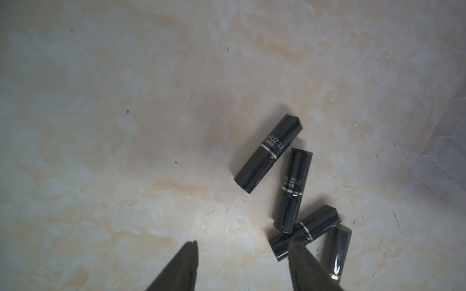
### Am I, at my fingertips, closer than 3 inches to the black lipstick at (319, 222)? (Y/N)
N.

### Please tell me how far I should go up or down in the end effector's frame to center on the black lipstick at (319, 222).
Down: 1.7 inches.

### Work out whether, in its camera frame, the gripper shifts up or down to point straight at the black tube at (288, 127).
Up.

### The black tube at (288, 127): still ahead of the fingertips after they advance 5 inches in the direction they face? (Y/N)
N.

